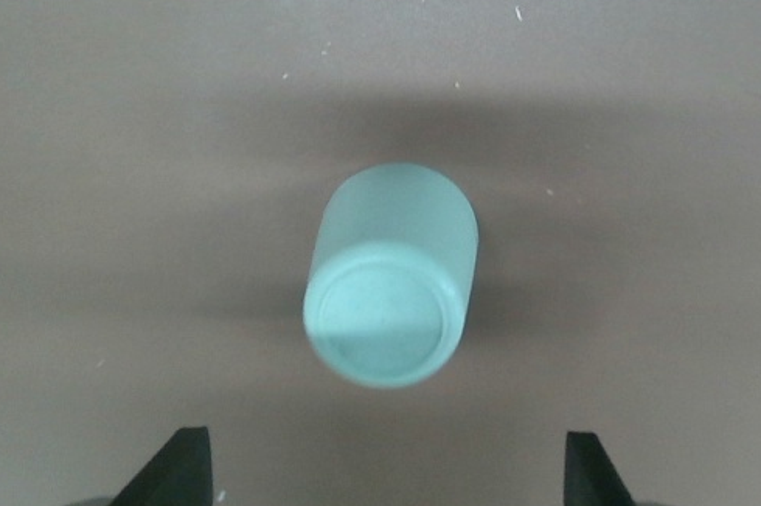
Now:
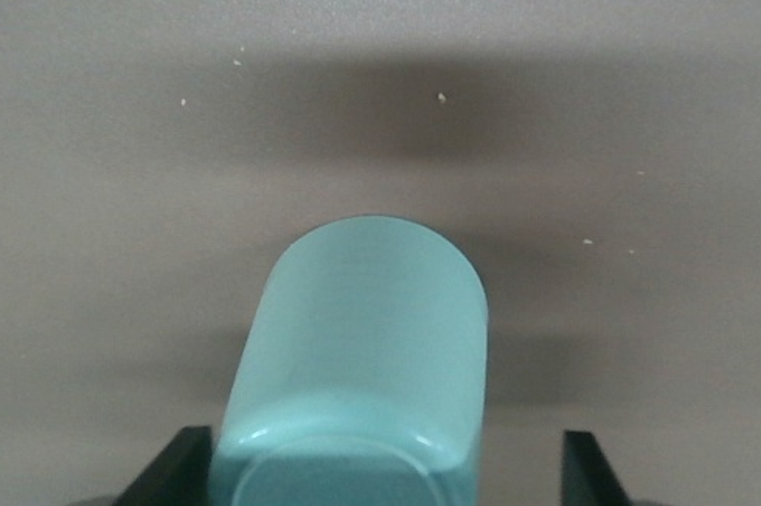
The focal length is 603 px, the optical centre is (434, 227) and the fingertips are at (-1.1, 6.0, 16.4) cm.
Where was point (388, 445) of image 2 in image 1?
[414, 274]
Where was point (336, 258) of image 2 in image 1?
[378, 180]
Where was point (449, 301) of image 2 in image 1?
[453, 215]
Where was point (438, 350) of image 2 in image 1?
[445, 237]
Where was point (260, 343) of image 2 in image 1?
[329, 228]
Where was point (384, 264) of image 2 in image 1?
[411, 187]
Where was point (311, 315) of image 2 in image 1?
[364, 210]
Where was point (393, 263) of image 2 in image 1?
[417, 183]
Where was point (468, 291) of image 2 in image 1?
[466, 214]
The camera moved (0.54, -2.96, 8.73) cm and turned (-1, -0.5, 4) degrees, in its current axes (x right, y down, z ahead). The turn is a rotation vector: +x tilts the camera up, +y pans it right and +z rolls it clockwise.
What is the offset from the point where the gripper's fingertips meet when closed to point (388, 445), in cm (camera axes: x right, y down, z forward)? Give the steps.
In image 1: (414, 274)
Lens distortion: small
Without the rotation = (414, 274) rotated by (1, 0.5, -4) degrees = (422, 265)
Shift in y = 265 - 445 = -180 px
Pixels from centre = 265 - 227 = 38 px
Depth = (focal length × move down - pixels from centre × move ahead) / shift = (603 × (-2.96) - 38 × 8.73) / (-180) = (-1784.88 - 331.74) / (-180) = -2116.62 / (-180) = 11.8 cm
Right of the camera = (x - centre x) × depth / focal length = (388 - 434) × 11.8 / 603 = -0.9 cm
Down from the camera = (y - centre y) × depth / focal length = (445 - 227) × 11.8 / 603 = 4.3 cm
From the fingertips = (right, down, depth) - fingertips = (-0.9, 4.3, 11.8) - (-1.1, 6.0, 16.4) = (0.2, -1.7, -4.6) cm
Between the fingers? no
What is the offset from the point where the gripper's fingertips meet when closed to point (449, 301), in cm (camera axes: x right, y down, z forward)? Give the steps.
In image 1: (453, 215)
Lens distortion: small
Without the rotation = (453, 215) rotated by (1, 0.5, -4) degrees = (457, 203)
Shift in y = 203 - 301 = -98 px
Pixels from centre = 203 - 227 = -24 px
Depth = (focal length × move down - pixels from centre × move ahead) / shift = (603 × (-2.96) - (-24) × 8.73) / (-98) = (-1784.88 - (-209.52)) / (-98) = -1575.36 / (-98) = 16.1 cm
Right of the camera = (x - centre x) × depth / focal length = (449 - 434) × 16.1 / 603 = 0.4 cm
Down from the camera = (y - centre y) × depth / focal length = (301 - 227) × 16.1 / 603 = 2.0 cm
From the fingertips = (right, down, depth) - fingertips = (0.4, 2.0, 16.1) - (-1.1, 6.0, 16.4) = (1.5, -4.0, -0.3) cm
Between the fingers? no
